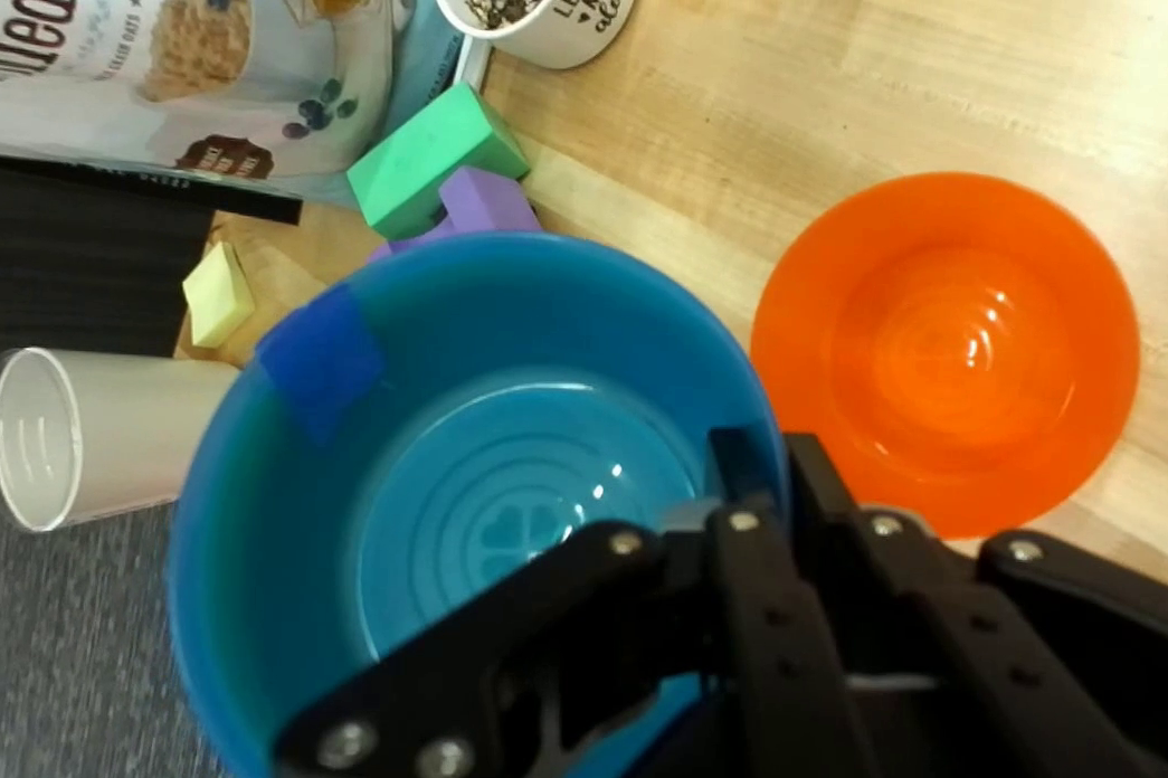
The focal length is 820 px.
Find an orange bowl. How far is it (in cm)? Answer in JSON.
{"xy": [951, 342], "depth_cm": 31.1}
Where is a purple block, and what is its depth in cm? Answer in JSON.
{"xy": [490, 201], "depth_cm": 36.4}
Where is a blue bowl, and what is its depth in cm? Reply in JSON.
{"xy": [499, 475], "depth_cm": 20.3}
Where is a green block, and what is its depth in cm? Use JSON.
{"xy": [438, 161], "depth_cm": 38.0}
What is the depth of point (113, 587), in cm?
232.4
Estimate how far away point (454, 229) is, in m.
0.39
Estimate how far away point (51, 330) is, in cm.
72.3
